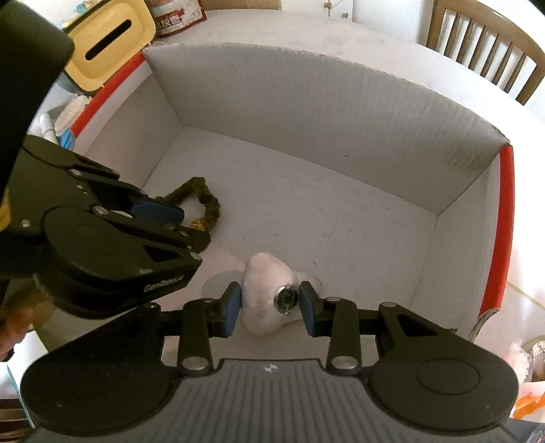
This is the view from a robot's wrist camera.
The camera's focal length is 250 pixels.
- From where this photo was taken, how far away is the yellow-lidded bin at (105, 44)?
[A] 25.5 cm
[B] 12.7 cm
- A
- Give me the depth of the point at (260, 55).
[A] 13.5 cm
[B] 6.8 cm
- A
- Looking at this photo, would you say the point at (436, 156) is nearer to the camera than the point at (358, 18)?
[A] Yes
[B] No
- A
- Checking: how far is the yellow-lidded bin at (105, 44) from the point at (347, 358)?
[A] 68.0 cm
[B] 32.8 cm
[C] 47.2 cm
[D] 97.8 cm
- C
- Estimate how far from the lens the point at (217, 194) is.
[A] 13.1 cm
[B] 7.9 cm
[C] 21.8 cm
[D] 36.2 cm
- C
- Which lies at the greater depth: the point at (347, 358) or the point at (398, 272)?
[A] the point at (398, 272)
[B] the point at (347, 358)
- A
